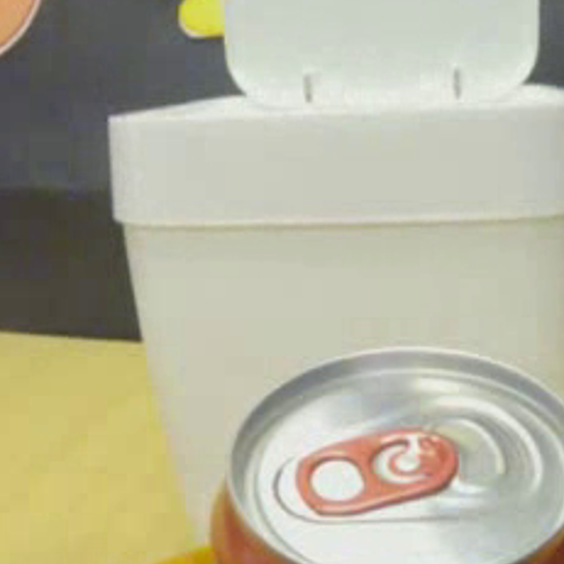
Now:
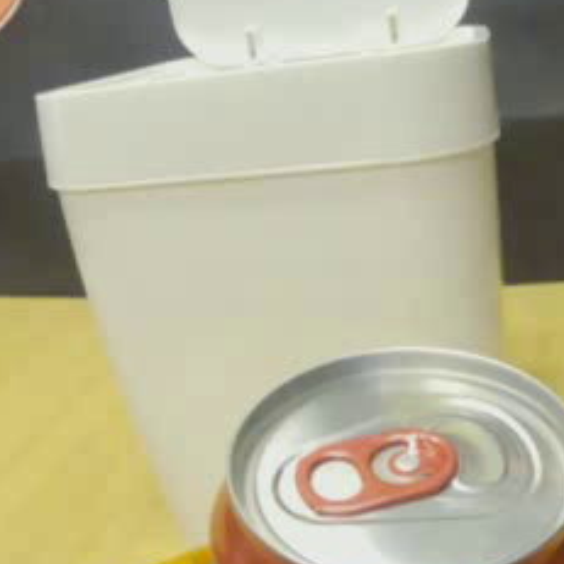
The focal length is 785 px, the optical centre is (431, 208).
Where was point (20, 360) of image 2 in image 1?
[6, 395]
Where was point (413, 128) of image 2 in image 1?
[529, 184]
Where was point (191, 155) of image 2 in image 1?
[287, 197]
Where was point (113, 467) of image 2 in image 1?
[117, 519]
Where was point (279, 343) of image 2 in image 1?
hidden
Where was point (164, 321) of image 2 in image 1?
[229, 372]
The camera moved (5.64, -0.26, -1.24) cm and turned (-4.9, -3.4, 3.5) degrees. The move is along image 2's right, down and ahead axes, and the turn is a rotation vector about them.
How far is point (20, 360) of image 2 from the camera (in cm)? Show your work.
In image 1: (6, 395)
Lens distortion: too large to triangulate
Estimated depth ≈ 66.9 cm
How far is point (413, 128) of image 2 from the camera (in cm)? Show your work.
In image 1: (529, 184)
Lens distortion: too large to triangulate
Estimated depth ≈ 28.7 cm
